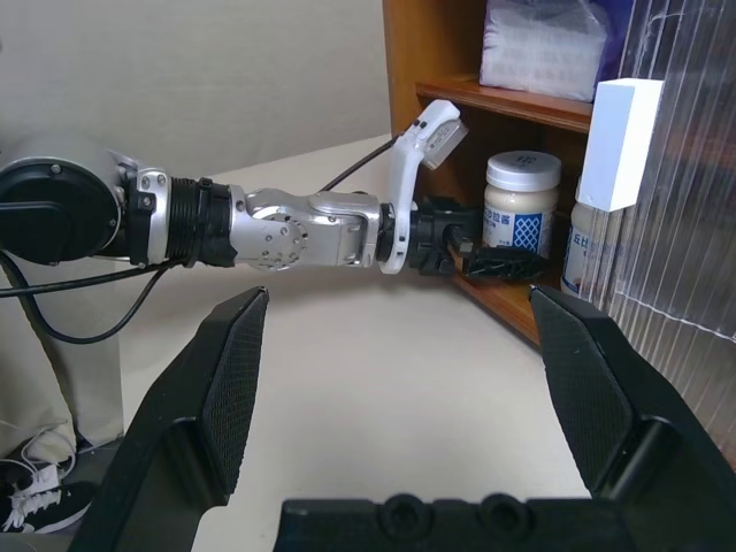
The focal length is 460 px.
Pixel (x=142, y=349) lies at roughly 36.2 centimetres from the camera.
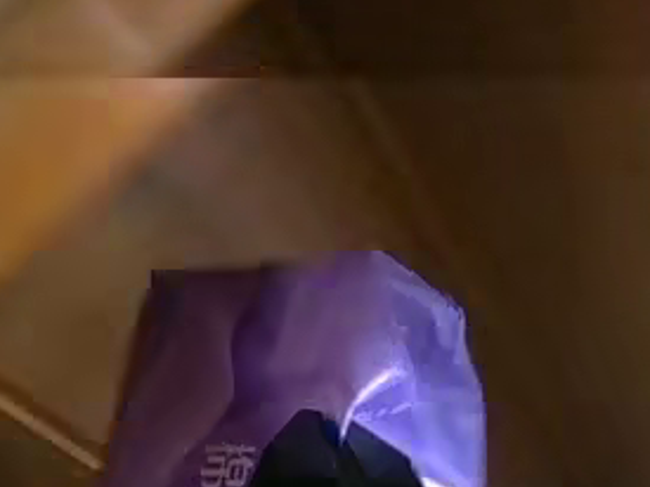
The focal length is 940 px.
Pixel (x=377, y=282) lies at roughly 12.5 centimetres from the camera.
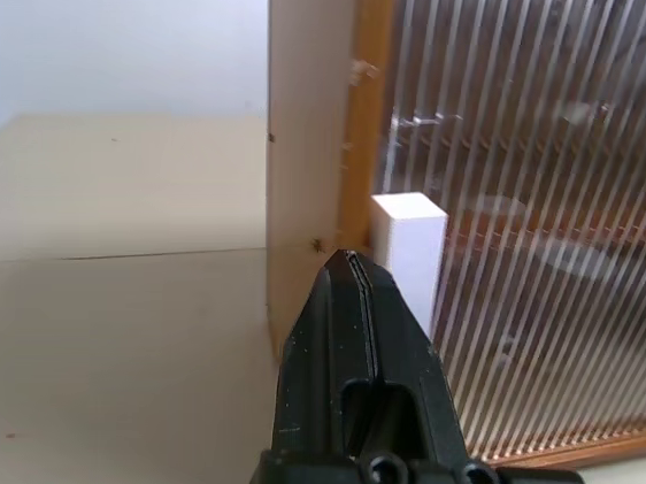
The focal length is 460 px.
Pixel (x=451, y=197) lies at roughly 12.9 centimetres from the camera.
